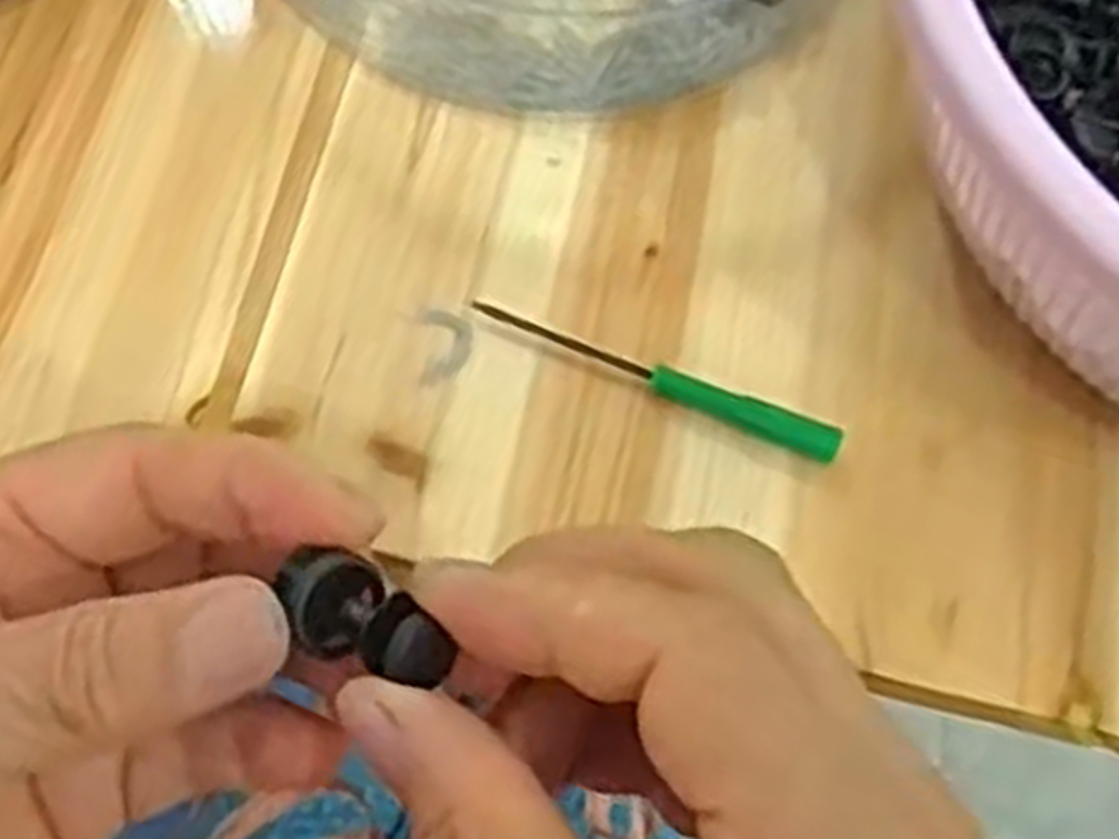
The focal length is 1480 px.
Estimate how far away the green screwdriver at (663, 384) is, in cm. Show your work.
Opposite edges: (473, 309), (840, 447)
Real size across the line of sight ≈ 10.1 cm
Apparent size = √((840 - 473)² + (447 - 309)²) = 392 px
Depth = focal length · real size / apparent size = 1480 · 10.1 / 392 = 38.1 cm
